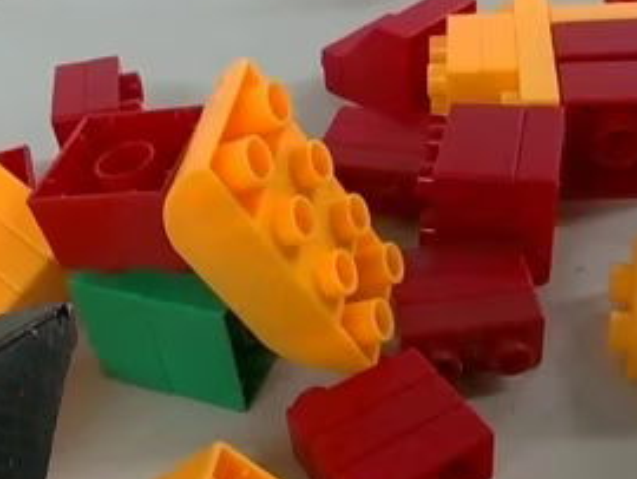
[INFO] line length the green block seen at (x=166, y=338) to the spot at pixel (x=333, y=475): 5.1 cm
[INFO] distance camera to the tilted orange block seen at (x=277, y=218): 17.4 cm
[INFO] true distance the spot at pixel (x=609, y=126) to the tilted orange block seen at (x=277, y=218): 9.9 cm
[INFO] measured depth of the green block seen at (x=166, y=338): 19.6 cm
